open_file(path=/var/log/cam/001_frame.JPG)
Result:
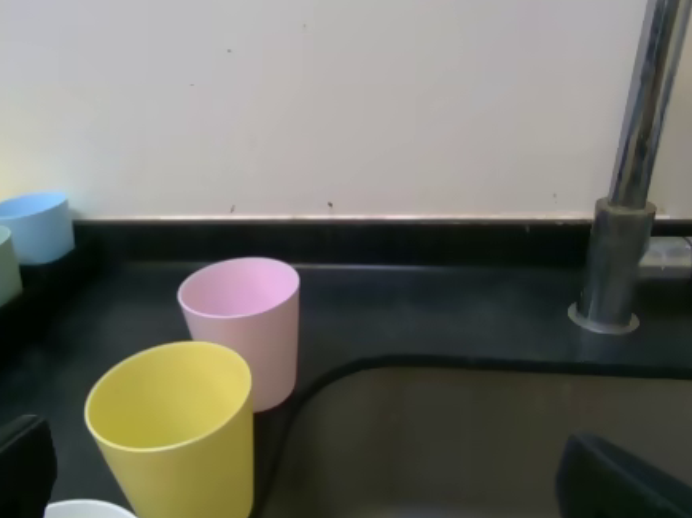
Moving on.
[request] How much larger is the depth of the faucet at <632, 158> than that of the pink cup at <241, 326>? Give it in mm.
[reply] Around 69 mm deeper.
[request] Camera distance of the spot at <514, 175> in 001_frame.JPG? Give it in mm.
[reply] About 489 mm from the camera.
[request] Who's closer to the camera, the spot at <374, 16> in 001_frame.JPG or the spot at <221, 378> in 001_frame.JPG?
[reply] The spot at <221, 378> in 001_frame.JPG.
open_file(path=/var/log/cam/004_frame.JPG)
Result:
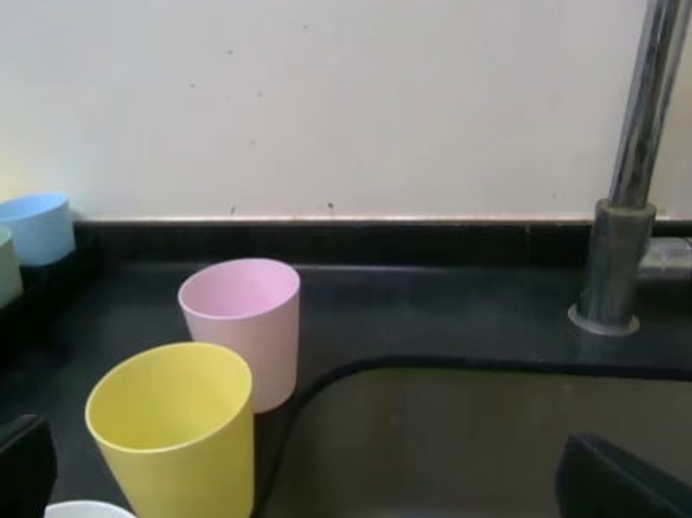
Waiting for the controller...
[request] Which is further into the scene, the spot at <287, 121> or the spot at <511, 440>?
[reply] The spot at <287, 121>, I'd say.
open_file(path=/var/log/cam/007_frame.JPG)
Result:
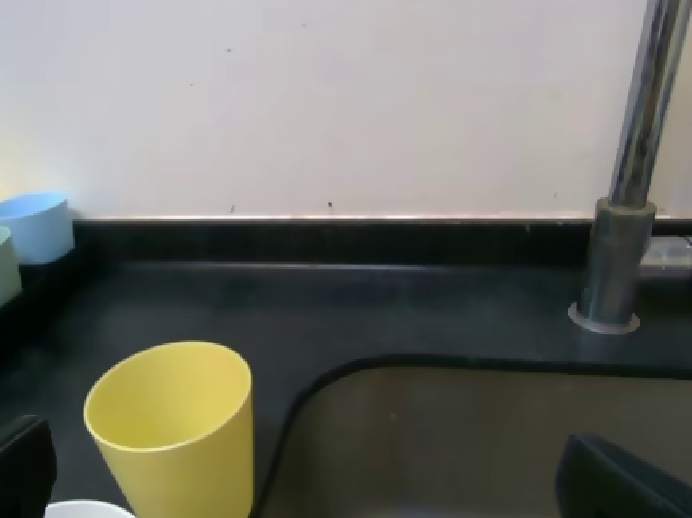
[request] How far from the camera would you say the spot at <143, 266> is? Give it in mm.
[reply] Close to 535 mm.
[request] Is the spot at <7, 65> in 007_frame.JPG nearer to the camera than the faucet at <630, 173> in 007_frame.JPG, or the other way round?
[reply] The faucet at <630, 173> in 007_frame.JPG is closest.
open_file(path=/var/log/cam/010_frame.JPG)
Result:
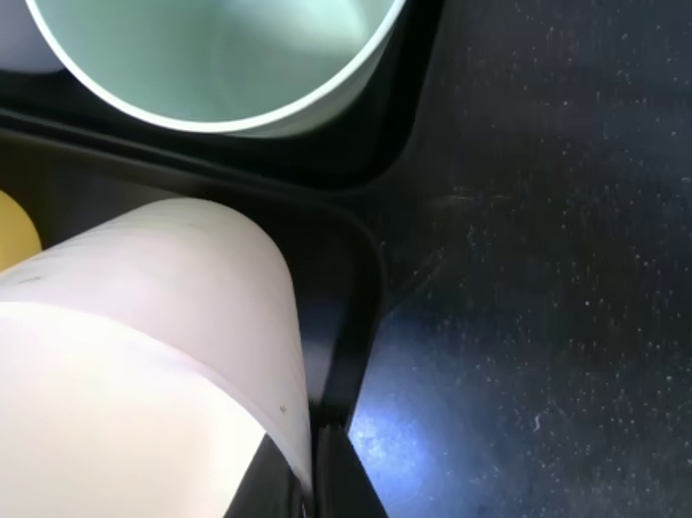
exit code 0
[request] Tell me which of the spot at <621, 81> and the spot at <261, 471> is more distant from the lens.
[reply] The spot at <621, 81> is more distant.
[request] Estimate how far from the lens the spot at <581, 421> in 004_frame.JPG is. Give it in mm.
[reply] The depth is 328 mm.
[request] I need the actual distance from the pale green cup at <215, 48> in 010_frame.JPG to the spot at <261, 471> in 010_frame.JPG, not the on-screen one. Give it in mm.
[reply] Around 147 mm.
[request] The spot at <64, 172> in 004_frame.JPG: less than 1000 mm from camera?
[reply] Yes.
